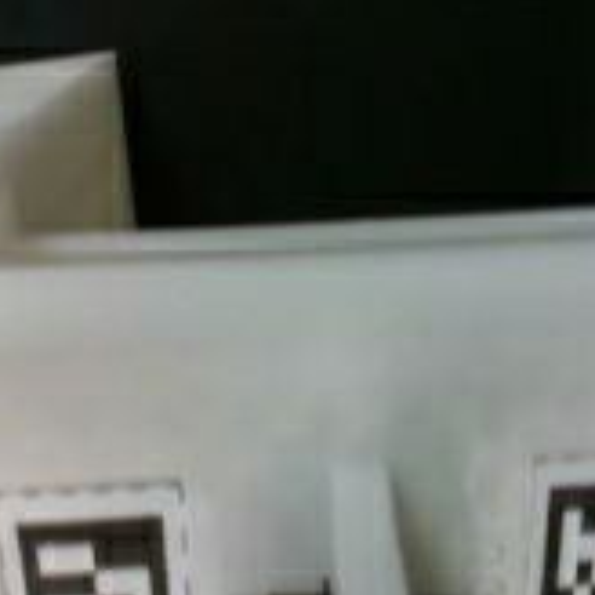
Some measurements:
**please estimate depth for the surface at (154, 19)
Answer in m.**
0.121 m from the camera.

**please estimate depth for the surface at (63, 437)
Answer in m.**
0.071 m from the camera.

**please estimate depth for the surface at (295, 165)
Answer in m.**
0.125 m from the camera.

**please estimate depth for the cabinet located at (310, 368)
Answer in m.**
0.070 m from the camera.

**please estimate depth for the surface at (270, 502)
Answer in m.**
0.073 m from the camera.

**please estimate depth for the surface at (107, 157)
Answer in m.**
0.115 m from the camera.

